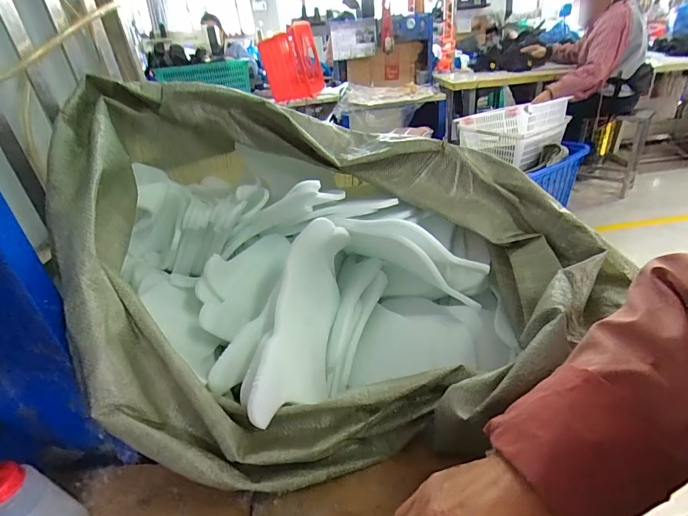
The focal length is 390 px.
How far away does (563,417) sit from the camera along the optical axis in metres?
0.275

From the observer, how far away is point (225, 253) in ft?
1.933

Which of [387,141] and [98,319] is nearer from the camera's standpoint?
[98,319]

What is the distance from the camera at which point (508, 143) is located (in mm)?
1899

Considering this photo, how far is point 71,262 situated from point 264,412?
213 mm

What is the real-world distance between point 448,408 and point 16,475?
0.377 m

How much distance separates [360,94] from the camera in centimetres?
233.5

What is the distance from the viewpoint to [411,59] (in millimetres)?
2592

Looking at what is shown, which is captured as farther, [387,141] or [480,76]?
[480,76]

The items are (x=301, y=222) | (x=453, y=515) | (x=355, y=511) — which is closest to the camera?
(x=453, y=515)

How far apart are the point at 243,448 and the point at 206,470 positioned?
0.118 feet

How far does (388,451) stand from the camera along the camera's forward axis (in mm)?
416

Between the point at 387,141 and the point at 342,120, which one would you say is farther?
the point at 342,120

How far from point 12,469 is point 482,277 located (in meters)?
0.531

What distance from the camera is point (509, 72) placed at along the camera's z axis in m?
2.329

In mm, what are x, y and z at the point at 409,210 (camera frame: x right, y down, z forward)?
(94, -68, 564)

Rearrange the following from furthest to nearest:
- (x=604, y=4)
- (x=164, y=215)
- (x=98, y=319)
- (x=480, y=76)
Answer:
(x=480, y=76)
(x=604, y=4)
(x=164, y=215)
(x=98, y=319)

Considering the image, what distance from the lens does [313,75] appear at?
266.6 centimetres

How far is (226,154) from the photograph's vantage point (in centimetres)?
67.4

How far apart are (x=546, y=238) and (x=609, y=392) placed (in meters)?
0.271

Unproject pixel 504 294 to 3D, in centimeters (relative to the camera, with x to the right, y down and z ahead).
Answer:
(21.4, 4.9, 52.7)

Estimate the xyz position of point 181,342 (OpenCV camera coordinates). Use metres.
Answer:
(-0.197, 0.103, 0.477)

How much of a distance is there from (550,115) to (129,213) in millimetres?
2056
